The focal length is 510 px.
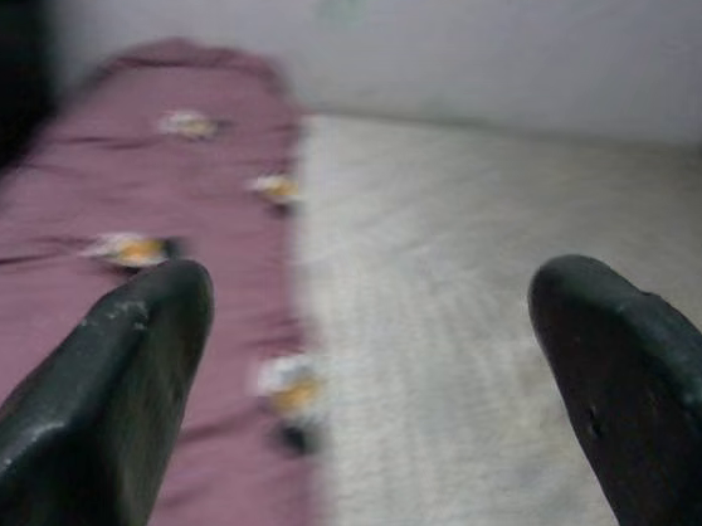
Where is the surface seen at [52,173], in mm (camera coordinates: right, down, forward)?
(-505, -152, 848)

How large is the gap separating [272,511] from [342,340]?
25.5 centimetres

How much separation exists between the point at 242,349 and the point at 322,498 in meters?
0.188

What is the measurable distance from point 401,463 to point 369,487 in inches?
1.79

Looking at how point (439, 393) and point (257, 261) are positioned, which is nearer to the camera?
point (439, 393)

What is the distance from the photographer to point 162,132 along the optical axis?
1013mm

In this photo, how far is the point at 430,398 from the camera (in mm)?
598

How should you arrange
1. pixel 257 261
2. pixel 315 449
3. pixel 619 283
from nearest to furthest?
pixel 619 283 < pixel 315 449 < pixel 257 261

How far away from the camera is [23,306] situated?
23.49 inches

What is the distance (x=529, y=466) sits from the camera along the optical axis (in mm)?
539

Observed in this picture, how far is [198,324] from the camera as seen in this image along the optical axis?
0.094 metres

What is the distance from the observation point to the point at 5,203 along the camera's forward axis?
769mm

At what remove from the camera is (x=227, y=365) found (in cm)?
55.4

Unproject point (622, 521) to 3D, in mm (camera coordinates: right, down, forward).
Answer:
(39, 37, 75)

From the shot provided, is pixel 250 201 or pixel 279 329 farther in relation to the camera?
pixel 250 201

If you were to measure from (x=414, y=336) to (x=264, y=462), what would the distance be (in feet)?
0.925

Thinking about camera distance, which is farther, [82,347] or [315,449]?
[315,449]

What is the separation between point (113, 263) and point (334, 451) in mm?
389

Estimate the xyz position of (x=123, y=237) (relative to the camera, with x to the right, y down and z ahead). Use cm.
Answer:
(-32.8, -3.7, 73.0)

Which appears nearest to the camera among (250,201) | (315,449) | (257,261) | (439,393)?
(315,449)

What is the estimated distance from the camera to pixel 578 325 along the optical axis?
8.6 centimetres

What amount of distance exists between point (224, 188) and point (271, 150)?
7.63 inches

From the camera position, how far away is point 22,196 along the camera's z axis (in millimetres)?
785
